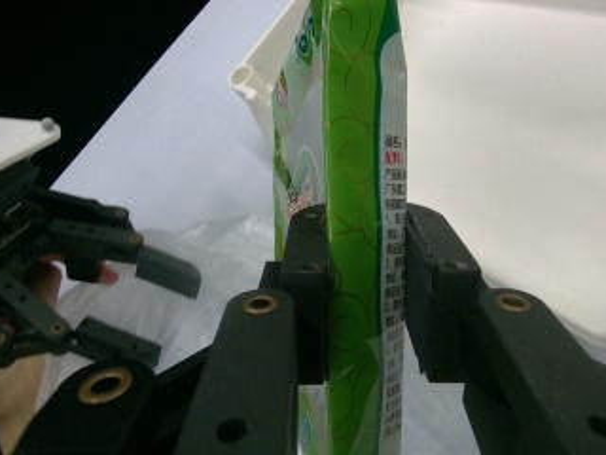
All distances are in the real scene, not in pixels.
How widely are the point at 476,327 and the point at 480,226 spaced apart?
0.598ft

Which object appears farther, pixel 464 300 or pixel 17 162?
pixel 17 162

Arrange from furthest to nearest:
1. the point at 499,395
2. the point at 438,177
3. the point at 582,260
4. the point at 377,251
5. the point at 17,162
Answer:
1. the point at 438,177
2. the point at 17,162
3. the point at 582,260
4. the point at 377,251
5. the point at 499,395

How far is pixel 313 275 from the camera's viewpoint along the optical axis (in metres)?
0.076

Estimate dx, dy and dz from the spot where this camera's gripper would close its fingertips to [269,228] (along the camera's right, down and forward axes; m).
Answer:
(-0.043, -0.006, 0.206)

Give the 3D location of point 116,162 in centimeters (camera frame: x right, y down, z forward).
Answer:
(-20.2, -7.1, 46.7)

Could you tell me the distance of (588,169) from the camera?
216 mm

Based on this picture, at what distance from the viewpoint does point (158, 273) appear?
25.9cm

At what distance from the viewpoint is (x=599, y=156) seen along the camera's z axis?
216 mm

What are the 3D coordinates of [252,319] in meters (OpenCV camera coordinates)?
(-0.008, 0.015, 0.068)

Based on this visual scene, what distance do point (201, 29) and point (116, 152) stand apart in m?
0.179

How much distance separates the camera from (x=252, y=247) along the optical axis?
1.042ft

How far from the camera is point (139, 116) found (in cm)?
48.7

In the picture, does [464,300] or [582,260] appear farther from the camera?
[582,260]

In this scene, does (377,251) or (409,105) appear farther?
(409,105)

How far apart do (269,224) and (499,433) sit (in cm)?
26.5

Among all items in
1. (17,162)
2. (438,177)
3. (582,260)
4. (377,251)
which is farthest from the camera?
(438,177)

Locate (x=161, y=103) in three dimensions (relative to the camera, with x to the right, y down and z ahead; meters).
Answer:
(-0.157, -0.139, 0.476)

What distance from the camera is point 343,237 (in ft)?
0.279

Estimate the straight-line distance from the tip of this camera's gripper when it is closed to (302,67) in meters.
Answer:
0.058

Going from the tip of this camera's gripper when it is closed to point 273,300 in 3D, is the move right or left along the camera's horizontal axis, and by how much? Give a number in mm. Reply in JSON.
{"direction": "left", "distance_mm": 24}

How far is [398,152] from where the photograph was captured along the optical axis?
86 mm

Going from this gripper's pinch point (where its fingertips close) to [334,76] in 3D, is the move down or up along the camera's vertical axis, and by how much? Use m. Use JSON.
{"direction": "up", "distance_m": 0.036}

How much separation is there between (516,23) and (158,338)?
35.0cm

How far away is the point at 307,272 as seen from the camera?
0.251ft

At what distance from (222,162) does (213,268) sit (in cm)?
10.4

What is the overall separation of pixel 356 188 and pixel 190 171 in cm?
33.5
